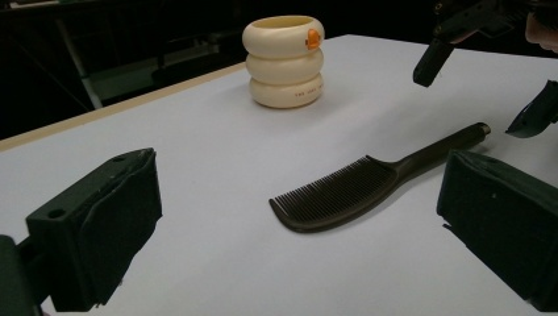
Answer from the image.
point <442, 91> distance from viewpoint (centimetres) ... 40.2
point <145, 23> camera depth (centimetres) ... 147.1
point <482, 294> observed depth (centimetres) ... 16.5
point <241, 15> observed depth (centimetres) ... 111.3
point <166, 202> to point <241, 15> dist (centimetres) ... 105.3
